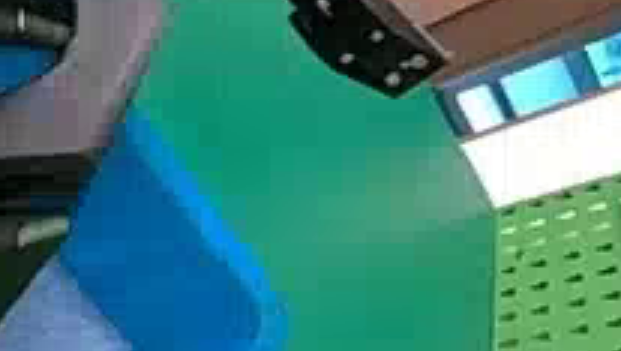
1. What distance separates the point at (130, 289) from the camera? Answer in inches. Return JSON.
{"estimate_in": 15.0}
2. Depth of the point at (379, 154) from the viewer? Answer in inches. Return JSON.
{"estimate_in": 33.5}
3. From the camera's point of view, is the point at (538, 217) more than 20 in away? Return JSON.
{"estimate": true}
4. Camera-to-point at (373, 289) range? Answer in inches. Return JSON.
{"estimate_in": 27.9}
